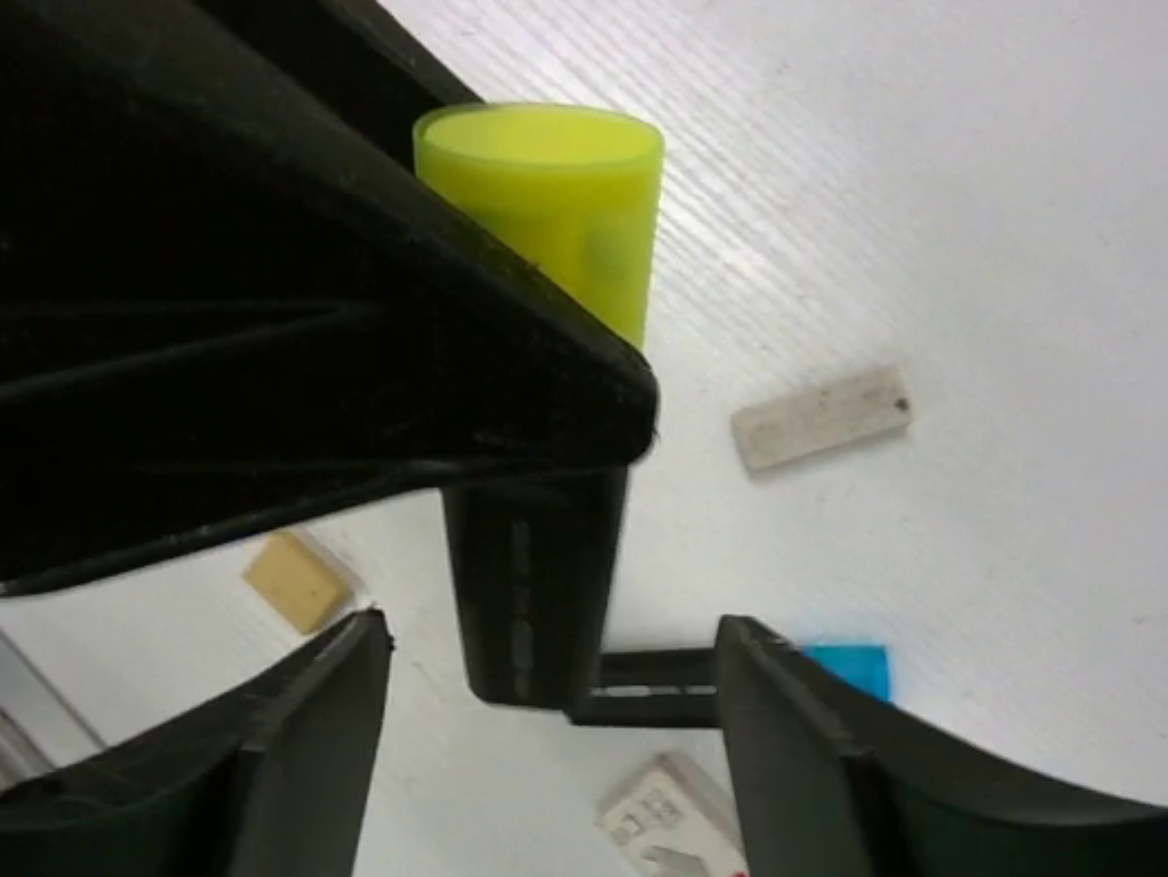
- the long beige eraser at pixel (868,403) est. width (centimetres): 1.9
- the long beige eraser at pixel (868,403) camera range (centimetres): 27.7
- the long beige eraser at pixel (868,403) end-to-end length (centimetres): 5.5
